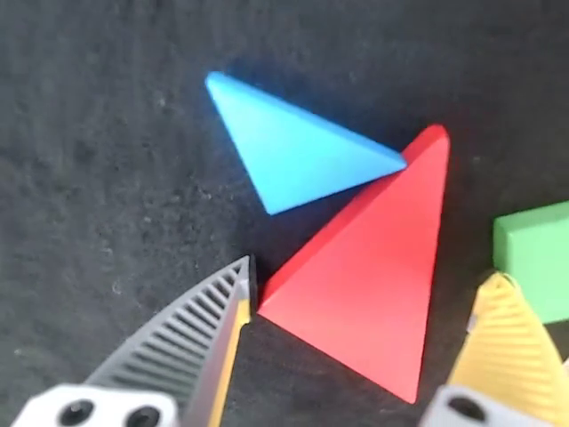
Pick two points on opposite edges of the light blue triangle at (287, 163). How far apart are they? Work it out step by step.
Actual span ≈ 2.4 cm
Opposite edges: (266, 210), (310, 112)
Span in pixels = √((310 - 266)² + (210 - 112)²) = 107 px
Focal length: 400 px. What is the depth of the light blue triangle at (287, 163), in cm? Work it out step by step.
Distance from the camera = focal length × actual span / span in pixels = 400 × 2.4 / 107 = 9.0 cm
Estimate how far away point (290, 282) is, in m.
0.106
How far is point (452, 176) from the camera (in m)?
0.099
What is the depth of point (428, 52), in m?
0.084
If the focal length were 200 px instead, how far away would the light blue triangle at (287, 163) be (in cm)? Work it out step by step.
Distance from the camera = focal length × actual span / span in pixels = 200 × 2.4 / 107 = 4.5 cm
